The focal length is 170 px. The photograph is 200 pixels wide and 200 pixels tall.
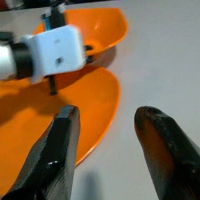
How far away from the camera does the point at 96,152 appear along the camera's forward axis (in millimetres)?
176

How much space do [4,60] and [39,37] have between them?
4.5cm

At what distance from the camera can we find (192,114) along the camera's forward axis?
7.65 inches

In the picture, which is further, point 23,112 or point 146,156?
point 23,112

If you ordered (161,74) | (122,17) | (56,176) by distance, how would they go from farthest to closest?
(122,17) > (161,74) > (56,176)

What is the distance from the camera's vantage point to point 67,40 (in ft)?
0.551

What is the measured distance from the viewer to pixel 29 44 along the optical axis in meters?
0.188

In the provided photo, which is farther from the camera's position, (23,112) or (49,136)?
(23,112)

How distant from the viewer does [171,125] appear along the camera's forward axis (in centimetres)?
7.2

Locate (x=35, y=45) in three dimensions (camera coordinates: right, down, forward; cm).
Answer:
(-7.1, -6.0, 18.1)

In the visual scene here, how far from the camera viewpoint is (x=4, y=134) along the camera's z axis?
8.54 inches

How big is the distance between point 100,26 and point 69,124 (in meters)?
0.346

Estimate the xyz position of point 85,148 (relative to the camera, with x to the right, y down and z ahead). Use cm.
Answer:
(-1.5, 5.2, 17.9)

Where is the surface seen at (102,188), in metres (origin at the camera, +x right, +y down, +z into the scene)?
(0.002, 0.081, 0.153)

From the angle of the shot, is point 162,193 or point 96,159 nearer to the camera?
point 162,193

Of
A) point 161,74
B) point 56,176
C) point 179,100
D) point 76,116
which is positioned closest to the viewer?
point 56,176

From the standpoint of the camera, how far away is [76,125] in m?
0.085

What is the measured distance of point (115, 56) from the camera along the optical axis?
30.4 centimetres

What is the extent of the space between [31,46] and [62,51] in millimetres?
44

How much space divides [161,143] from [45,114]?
0.196 meters

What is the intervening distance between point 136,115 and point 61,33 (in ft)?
0.391

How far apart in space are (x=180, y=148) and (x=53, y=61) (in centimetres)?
15.1

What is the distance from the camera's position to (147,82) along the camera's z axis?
240 millimetres
